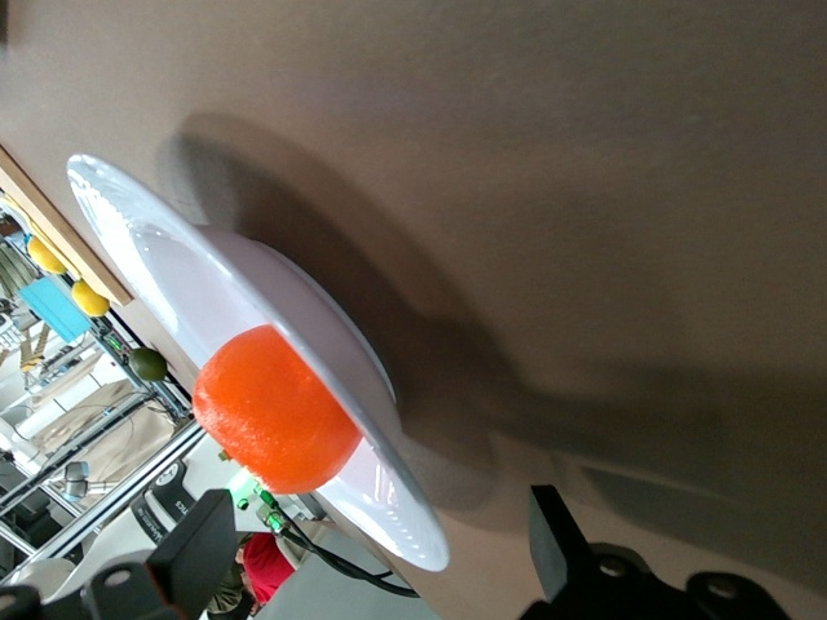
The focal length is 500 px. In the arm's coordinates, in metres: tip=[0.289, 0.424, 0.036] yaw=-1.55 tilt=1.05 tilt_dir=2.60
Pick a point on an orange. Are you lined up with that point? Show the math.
Orange: pixel (260, 401)
Going straight down, the gripper lands at: (456, 414)
Gap right in the picture ~ -0.055 m
Gap up in the picture ~ 0.002 m
Picture right, in the arm's axes = (cos(yaw), sin(yaw)) = (cos(-1.55), sin(-1.55)) = (0.021, -1.000)
Picture up, in the arm's axes = (-sin(yaw), cos(yaw)) = (1.000, 0.021)
Move = gap right * picture right + gap up * picture up = -0.055 * (0.021, -1.000) + 0.002 * (1.000, 0.021) = (0.001, 0.055) m
New position = tip + move = (0.289, 0.424) + (0.001, 0.055) = (0.290, 0.479) m
Length of the move = sqrt(0.001**2 + 0.055**2) = 0.055 m
Lined up (within 0.02 m)? 0.055 >= 0.02, so no
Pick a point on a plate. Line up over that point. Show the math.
Plate: pixel (168, 268)
Going straight down, the gripper lands at: (456, 414)
Gap right in the picture ~ -0.147 m
Gap up in the picture ~ -0.006 m (measured in the arm's xy plane; from this camera angle, the point appears above the landing spot)
Picture right, in the arm's axes = (cos(yaw), sin(yaw)) = (cos(-1.55), sin(-1.55)) = (0.021, -1.000)
Picture up, in the arm's axes = (-sin(yaw), cos(yaw)) = (1.000, 0.021)
Move = gap right * picture right + gap up * picture up = -0.147 * (0.021, -1.000) + (-0.006) * (1.000, 0.021) = (-0.009, 0.147) m
New position = tip + move = (0.289, 0.424) + (-0.009, 0.147) = (0.280, 0.571) m
Length of the move = sqrt((-0.009)**2 + 0.147**2) = 0.147 m
Already lined up (within 0.02 m)? 0.147 >= 0.02, so no
